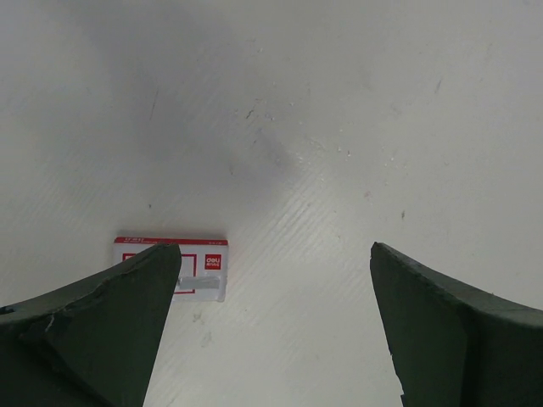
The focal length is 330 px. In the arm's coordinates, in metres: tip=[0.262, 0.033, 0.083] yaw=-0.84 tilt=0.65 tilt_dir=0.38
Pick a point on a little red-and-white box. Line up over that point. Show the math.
Little red-and-white box: at (204, 258)
Spot straight below the gripper: (246, 207)
Gap right in the image ≈ -0.028 m
Gap up in the image ≈ -0.030 m
Image right, in the arm's axes = (cos(yaw), sin(yaw)) = (cos(-0.84), sin(-0.84)) = (0.667, -0.745)
Image up, in the arm's axes = (-sin(yaw), cos(yaw)) = (0.745, 0.667)
Move = gap right · image right + gap up · image up = -0.028 · (0.667, -0.745) + (-0.030) · (0.745, 0.667) = (-0.041, 0.001) m
Target = tip + move = (0.262, 0.033) + (-0.041, 0.001) = (0.221, 0.034) m
Distance to move = √((-0.041)² + 0.001²) = 0.041 m
Lined up already (within 0.02 m)? 0.041 ≥ 0.02, so no
